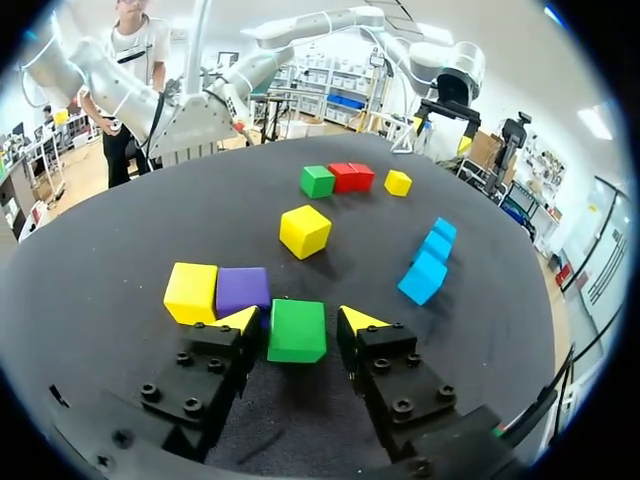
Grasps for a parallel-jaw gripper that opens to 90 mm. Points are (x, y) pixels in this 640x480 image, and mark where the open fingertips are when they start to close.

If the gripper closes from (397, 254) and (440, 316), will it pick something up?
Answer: Yes

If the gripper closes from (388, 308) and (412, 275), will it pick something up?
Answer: No

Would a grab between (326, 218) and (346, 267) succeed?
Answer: No

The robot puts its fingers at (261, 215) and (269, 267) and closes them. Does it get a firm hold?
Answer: No

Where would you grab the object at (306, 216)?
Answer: [[278, 216], [328, 267]]

